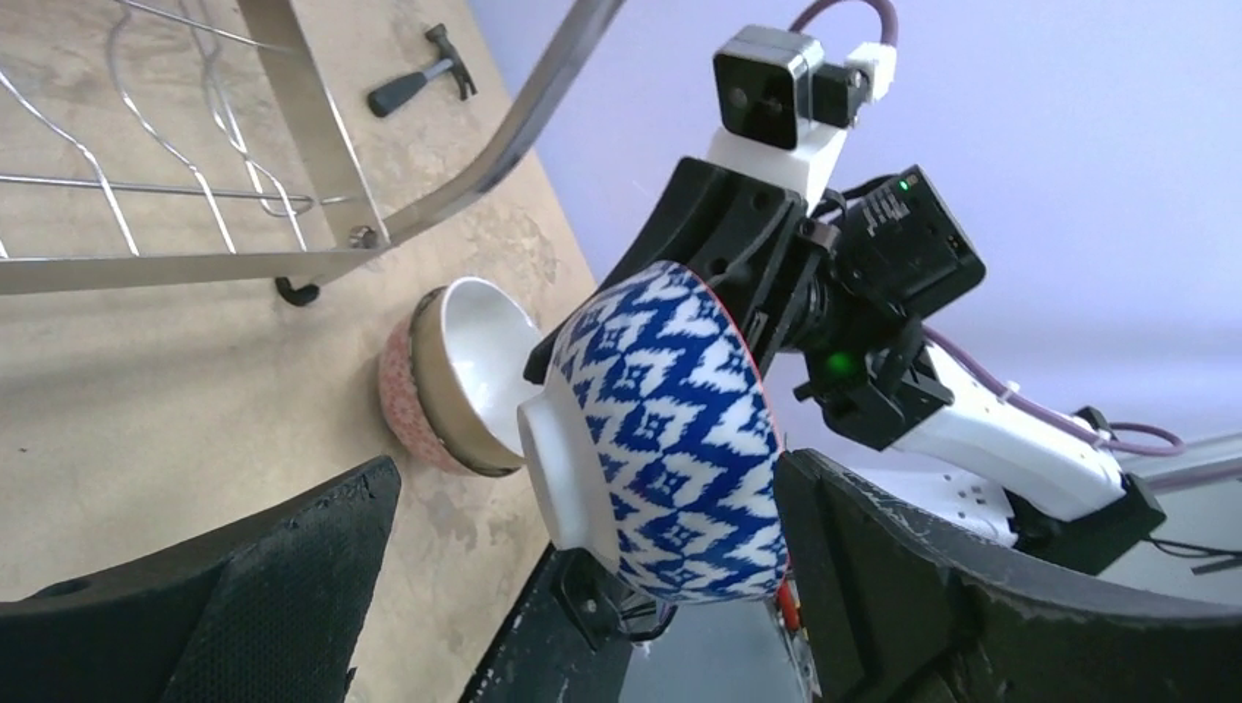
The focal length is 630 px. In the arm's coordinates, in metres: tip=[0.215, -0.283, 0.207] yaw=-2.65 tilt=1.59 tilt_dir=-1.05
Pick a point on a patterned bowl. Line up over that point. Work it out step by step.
Patterned bowl: pixel (645, 425)
Going straight down, the gripper lands at: (108, 626)
Error right in the picture ≈ 0.011 m
Error up in the picture ≈ 0.016 m
Picture right, in the arm's axes = (cos(yaw), sin(yaw)) = (cos(-2.65), sin(-2.65)) = (-0.882, -0.472)
Picture up, in the arm's axes = (-sin(yaw), cos(yaw)) = (0.472, -0.882)
Move = error right * picture right + error up * picture up = 0.011 * (-0.882, -0.472) + 0.016 * (0.472, -0.882) = (-0.002, -0.019) m
Goal = tip + move = (0.215, -0.283) + (-0.002, -0.019) = (0.213, -0.302) m
Length of the move = sqrt((-0.002)^2 + (-0.019)^2) = 0.019 m
Lined up before the move (within 0.02 m)? 0.019 < 0.02, so yes
